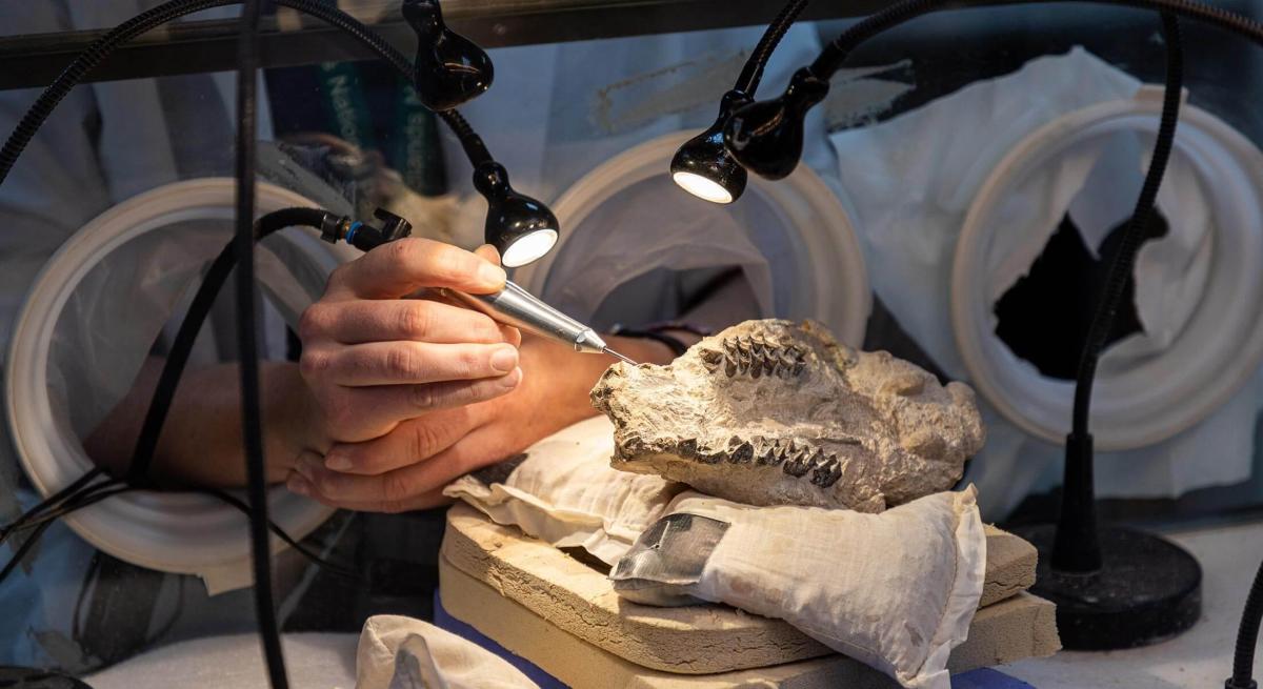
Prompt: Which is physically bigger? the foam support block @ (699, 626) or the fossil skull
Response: foam support block

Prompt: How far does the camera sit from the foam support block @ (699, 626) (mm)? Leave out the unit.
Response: 703

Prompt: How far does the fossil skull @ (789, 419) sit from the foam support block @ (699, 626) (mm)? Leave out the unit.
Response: 114

